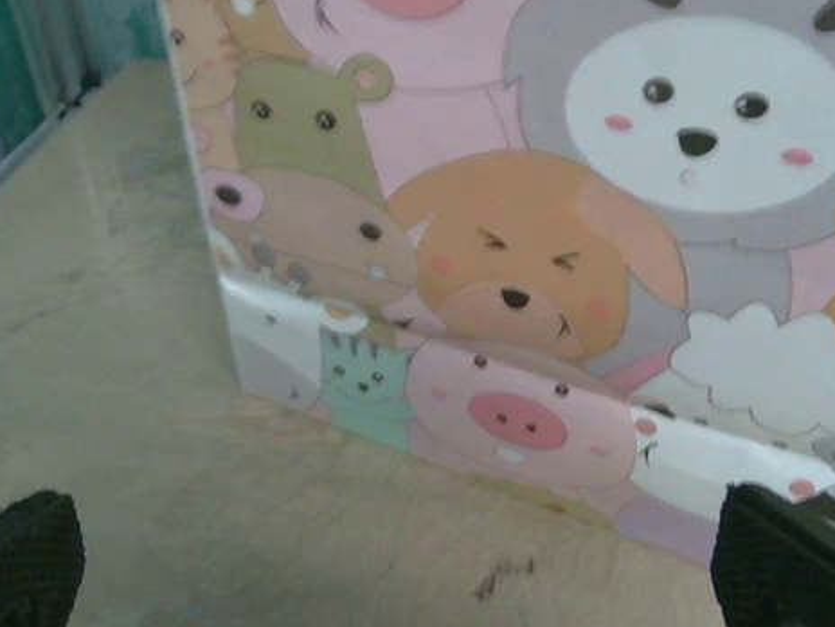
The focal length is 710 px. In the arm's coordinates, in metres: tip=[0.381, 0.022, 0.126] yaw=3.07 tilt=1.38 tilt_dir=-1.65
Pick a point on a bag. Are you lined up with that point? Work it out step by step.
Bag: pixel (578, 137)
Going straight down, the gripper lands: below the image
Error right in the image ≈ 0.036 m
Error up in the image ≈ 0.076 m
Image right, in the arm's axes = (cos(yaw), sin(yaw)) = (cos(3.07), sin(3.07)) = (-0.997, 0.072)
Image up, in the arm's axes = (-sin(yaw), cos(yaw)) = (-0.072, -0.997)
Move = error right * image right + error up * image up = 0.036 * (-0.997, 0.072) + 0.076 * (-0.072, -0.997) = (-0.041, -0.073) m
Target = tip + move = (0.381, 0.022) + (-0.041, -0.073) = (0.340, -0.051) m
Distance to move = sqrt((-0.041)^2 + (-0.073)^2) = 0.084 m
Lined up (within 0.02 m)? 0.084 >= 0.02, so no
